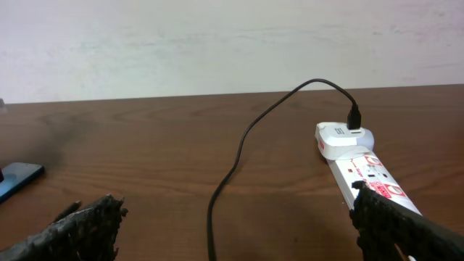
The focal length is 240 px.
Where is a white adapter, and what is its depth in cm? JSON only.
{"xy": [345, 145], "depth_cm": 32.0}
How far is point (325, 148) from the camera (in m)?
0.339
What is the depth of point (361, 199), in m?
0.090
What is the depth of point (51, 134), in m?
0.510
